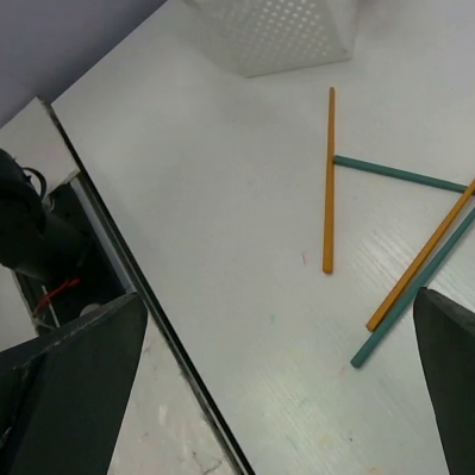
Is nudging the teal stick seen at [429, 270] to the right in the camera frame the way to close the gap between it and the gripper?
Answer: no
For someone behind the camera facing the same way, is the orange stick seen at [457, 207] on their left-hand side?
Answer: no
